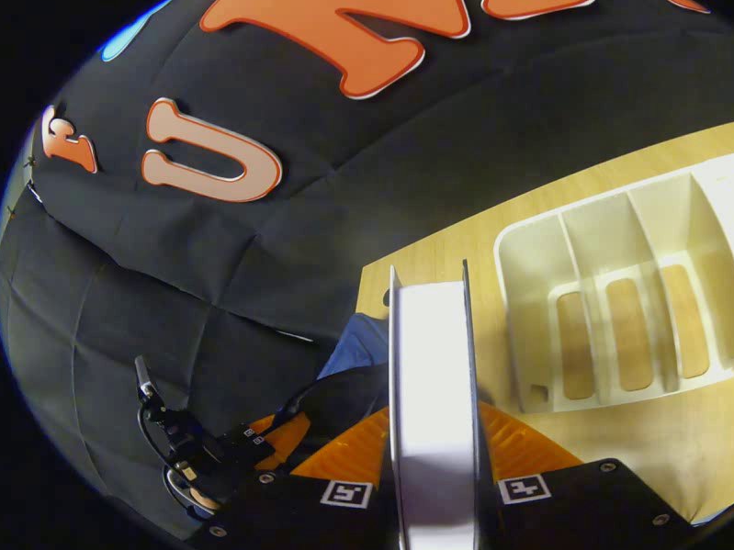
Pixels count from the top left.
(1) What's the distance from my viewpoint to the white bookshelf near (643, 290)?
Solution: 26.9 centimeters.
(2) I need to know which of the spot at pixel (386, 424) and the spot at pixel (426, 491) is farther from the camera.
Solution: The spot at pixel (386, 424).
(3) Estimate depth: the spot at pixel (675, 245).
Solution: 21.9 centimeters.
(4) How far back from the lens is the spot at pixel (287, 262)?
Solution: 80.4 centimeters.
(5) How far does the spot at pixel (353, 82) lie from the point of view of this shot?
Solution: 29.4 centimeters.
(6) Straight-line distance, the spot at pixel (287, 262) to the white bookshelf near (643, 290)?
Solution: 80.4 centimeters.
